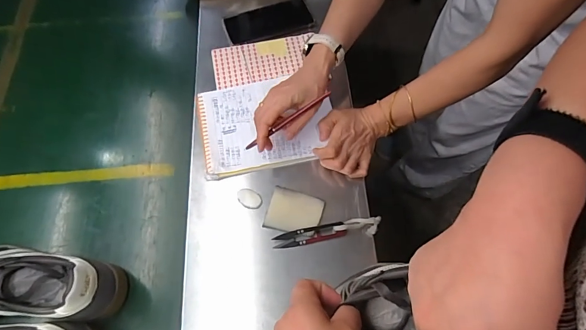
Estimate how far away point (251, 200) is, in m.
0.521
